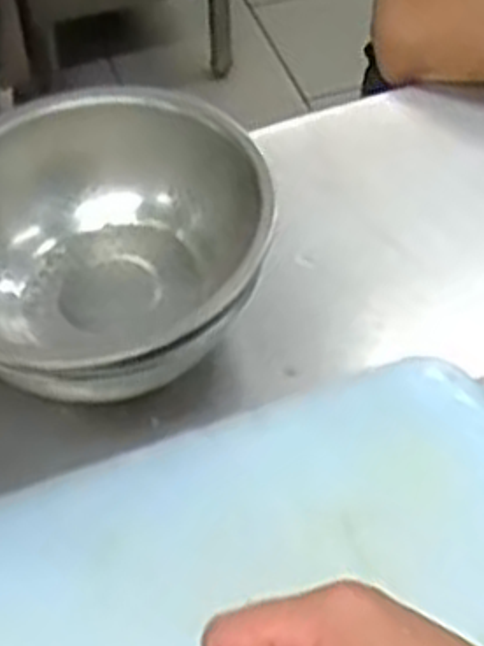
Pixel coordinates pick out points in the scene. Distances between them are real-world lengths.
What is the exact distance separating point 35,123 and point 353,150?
23.3 cm

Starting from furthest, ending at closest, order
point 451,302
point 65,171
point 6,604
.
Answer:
point 451,302
point 65,171
point 6,604

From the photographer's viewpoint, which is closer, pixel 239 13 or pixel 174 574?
pixel 174 574

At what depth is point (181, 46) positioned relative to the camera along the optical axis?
2.100 meters

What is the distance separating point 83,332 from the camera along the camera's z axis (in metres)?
0.715

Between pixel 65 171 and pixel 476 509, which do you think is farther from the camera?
pixel 65 171

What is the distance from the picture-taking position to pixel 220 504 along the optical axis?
64.3 cm

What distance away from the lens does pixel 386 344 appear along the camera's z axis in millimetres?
762

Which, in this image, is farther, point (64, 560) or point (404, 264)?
point (404, 264)

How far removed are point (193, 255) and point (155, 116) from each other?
0.090 meters

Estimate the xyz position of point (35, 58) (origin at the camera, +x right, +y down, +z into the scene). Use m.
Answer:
(-0.329, -0.421, 1.892)

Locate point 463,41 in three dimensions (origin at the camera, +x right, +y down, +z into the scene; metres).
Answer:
(0.170, -0.216, 0.891)

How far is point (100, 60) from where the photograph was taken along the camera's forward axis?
2.154m

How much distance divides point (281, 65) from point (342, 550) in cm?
166.2

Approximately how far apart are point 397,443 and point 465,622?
0.096 metres

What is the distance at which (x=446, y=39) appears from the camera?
2.931ft

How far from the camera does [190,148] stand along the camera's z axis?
706mm

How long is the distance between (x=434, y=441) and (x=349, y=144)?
0.270 meters

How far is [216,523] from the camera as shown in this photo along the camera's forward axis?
0.639 m

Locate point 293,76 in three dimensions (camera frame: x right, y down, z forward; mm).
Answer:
(95, -459, 2184)

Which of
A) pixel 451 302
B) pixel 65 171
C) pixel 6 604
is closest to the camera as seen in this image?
pixel 6 604

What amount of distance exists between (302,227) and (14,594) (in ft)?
0.967

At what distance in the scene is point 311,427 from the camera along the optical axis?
653mm
